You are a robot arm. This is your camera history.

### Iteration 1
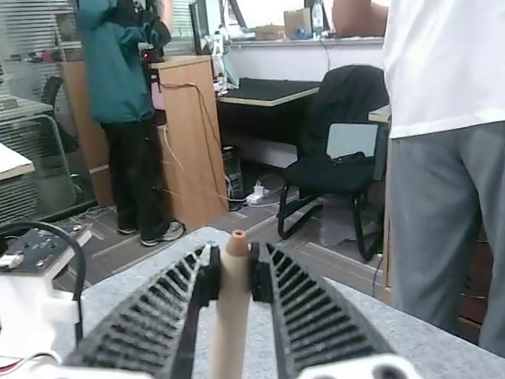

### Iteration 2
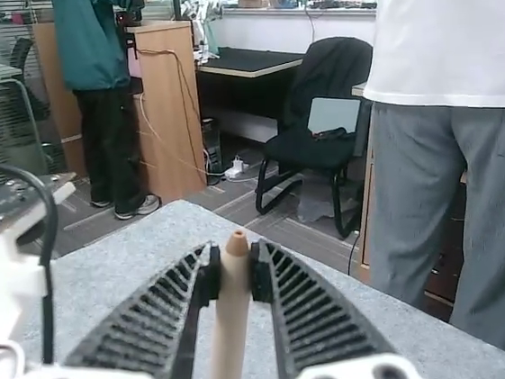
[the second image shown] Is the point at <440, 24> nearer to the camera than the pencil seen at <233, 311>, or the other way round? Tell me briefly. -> Looks like the pencil seen at <233, 311>.
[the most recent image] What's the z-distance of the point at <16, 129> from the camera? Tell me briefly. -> It's about 2.37 m away.
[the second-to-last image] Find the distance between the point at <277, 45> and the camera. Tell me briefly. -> The point at <277, 45> sits about 2.64 m away.
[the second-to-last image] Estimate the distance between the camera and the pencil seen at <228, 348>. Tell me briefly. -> 0.13 m, roughly.
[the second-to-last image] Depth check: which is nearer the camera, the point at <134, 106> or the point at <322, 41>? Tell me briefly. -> Looks like the point at <134, 106>.
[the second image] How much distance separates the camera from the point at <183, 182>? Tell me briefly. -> Close to 2.28 m.
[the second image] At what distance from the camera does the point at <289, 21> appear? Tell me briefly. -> About 2.42 m from the camera.
